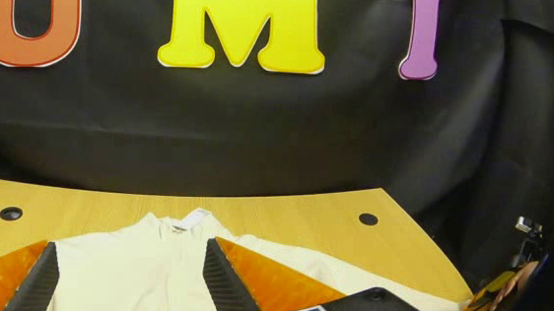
How far is the point at (378, 121) beyond the tabletop @ (101, 211) as seen from the camera?
[a] 0.176 metres [b] 0.087 metres
=> a
How far is the point at (239, 187) beyond the point at (147, 117) as seen from the camera?
[a] 0.243 metres [b] 0.760 metres [c] 0.137 metres [d] 0.430 metres
=> c
Give an estimate of the distance between the tabletop @ (101, 211) and the point at (147, 117).
[a] 0.253 metres [b] 0.139 metres
=> a
The point at (137, 225) — depth?
[a] 0.568 metres [b] 1.777 metres [c] 0.321 metres [d] 1.004 metres
=> a
Depth reading at the point at (301, 88)?
[a] 0.666 metres [b] 0.343 metres
=> a
How far from the camera would you say the point at (160, 90) is?
[a] 0.274 metres [b] 0.585 metres [c] 1.247 metres
=> b
If I'm looking through this camera, how far away is the point at (99, 159)?
[a] 0.413 metres [b] 0.614 metres [c] 0.277 metres
=> b
